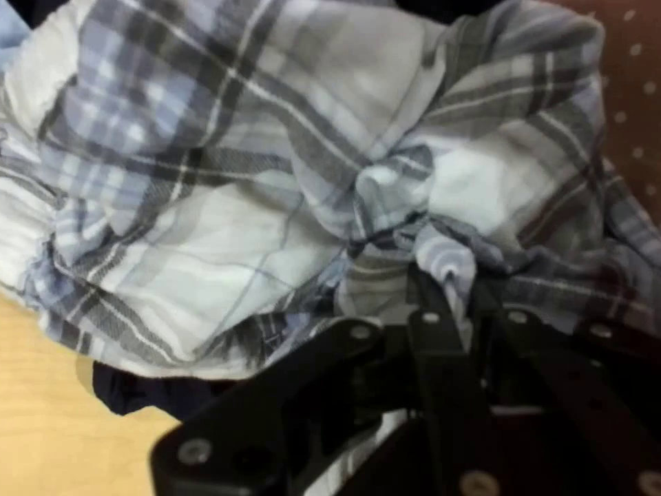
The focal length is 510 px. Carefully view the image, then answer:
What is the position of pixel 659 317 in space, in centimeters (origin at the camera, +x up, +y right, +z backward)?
(-2.4, 11.1, -16.6)

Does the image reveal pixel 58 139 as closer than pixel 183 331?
Yes

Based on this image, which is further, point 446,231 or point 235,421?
point 446,231

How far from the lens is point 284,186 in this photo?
180 millimetres

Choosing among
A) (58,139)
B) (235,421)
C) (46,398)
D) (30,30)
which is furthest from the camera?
(46,398)

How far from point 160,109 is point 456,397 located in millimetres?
119

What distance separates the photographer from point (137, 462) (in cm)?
29.8

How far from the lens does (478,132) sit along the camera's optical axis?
158 millimetres

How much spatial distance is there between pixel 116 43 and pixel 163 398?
0.18m

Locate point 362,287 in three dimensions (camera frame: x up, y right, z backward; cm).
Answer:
(-1.3, 1.1, -17.0)

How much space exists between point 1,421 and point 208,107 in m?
0.21

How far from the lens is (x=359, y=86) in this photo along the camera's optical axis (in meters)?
0.16

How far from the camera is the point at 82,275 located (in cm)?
19.7

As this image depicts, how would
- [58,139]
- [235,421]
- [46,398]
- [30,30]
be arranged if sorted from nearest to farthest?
[235,421] → [58,139] → [30,30] → [46,398]

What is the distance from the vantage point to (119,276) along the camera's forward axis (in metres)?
0.19

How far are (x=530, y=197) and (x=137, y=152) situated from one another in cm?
12.3

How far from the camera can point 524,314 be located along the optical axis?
5.07 inches

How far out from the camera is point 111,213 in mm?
172

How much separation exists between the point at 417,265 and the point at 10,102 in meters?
0.15

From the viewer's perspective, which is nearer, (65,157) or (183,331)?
(65,157)

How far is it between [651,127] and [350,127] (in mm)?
122

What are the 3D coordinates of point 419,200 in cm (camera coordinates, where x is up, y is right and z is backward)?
(1.6, 2.9, -16.5)

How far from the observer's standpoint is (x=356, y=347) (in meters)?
0.12
